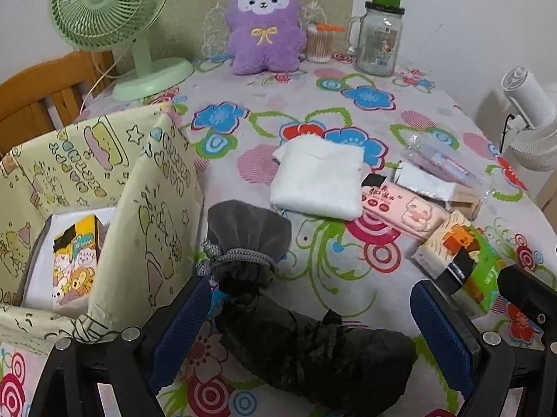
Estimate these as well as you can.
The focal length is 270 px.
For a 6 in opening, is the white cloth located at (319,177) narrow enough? Yep
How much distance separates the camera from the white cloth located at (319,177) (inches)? 8.5 in
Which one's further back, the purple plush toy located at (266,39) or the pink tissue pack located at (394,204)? The purple plush toy
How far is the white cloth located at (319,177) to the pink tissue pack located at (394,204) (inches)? 2.7 in
